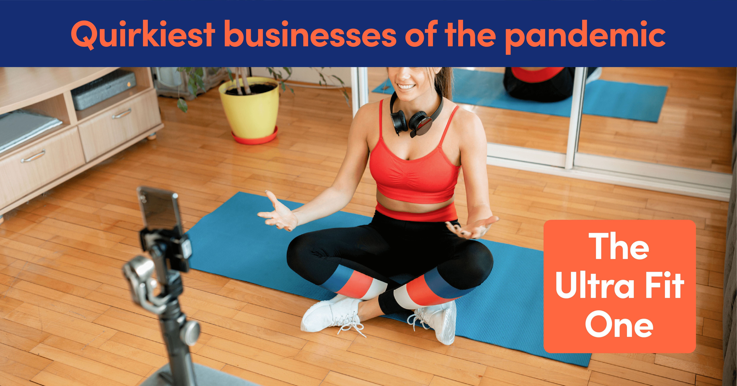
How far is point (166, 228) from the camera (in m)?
0.866
